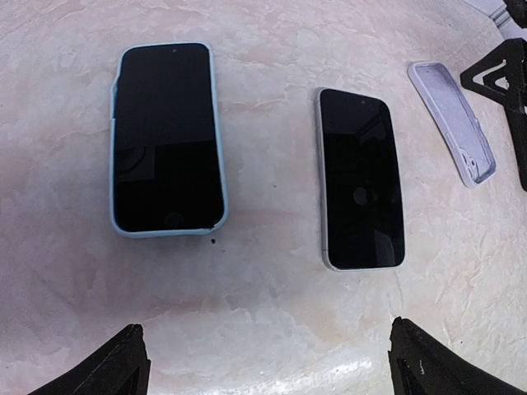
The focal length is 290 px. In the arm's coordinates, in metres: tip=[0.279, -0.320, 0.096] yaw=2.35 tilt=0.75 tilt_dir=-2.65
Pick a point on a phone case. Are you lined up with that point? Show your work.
Phone case: at (447, 104)
Going straight down, the gripper lands at: (231, 311)
Offset right in the picture ≈ 0.239 m
Offset up in the picture ≈ 0.195 m
Picture right, in the arm's axes = (cos(yaw), sin(yaw)) = (cos(2.35), sin(2.35)) = (-0.703, 0.711)
Picture up, in the arm's axes = (-sin(yaw), cos(yaw)) = (-0.711, -0.703)
Move = offset right × picture right + offset up × picture up = 0.239 × (-0.703, 0.711) + 0.195 × (-0.711, -0.703) = (-0.307, 0.033) m
New position = tip + move = (0.279, -0.320) + (-0.307, 0.033) = (-0.028, -0.287) m
Length of the move = √((-0.307)² + 0.033²) = 0.309 m
Lined up (within 0.02 m)? 0.309 ≥ 0.02, so no
